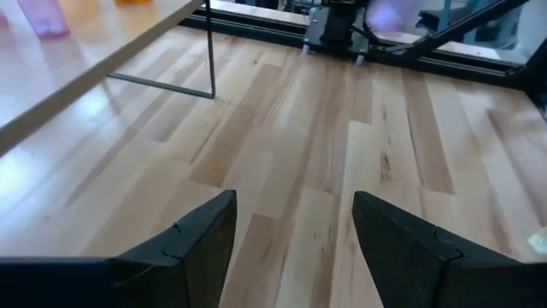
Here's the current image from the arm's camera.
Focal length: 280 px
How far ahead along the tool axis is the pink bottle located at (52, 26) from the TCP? About 5.4 in
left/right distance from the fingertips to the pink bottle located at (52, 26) Left: 7.3 in
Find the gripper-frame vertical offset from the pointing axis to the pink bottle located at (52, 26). Up: 3.0 in
